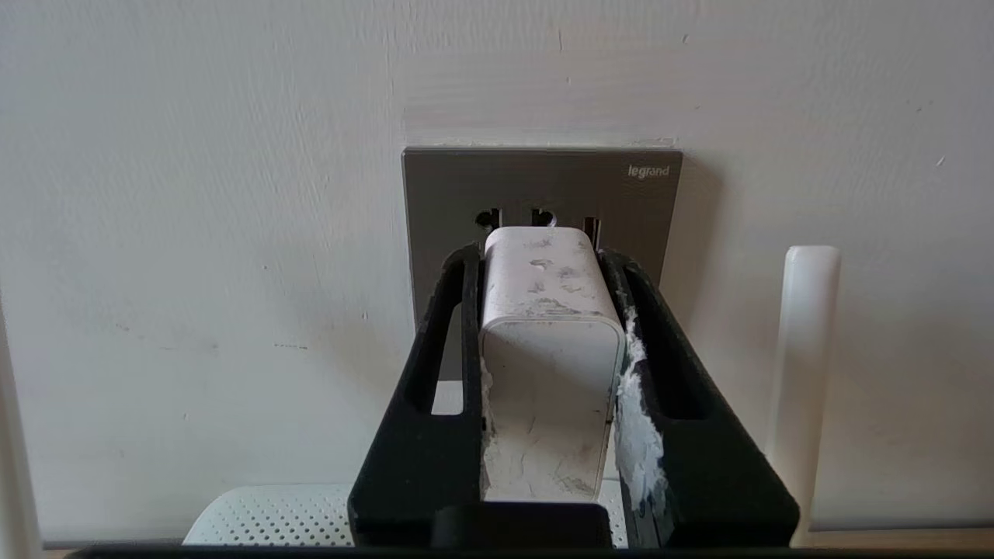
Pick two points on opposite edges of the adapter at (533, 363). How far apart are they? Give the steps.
True span: about 2.6 cm
Opposite edges: (482, 362), (619, 365)
Apparent span = sqrt((619 - 482)^2 + (365 - 362)^2) = 137 px
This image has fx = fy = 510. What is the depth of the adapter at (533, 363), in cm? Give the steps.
Distance = focal length * true span / apparent span = 510 * 2.6 / 137 = 9.7 cm
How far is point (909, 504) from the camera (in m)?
0.238
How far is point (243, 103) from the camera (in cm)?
15.1
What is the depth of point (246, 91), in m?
0.150
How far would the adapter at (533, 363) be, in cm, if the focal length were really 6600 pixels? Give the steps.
Distance = focal length * true span / apparent span = 6600 * 2.6 / 137 = 125.3 cm
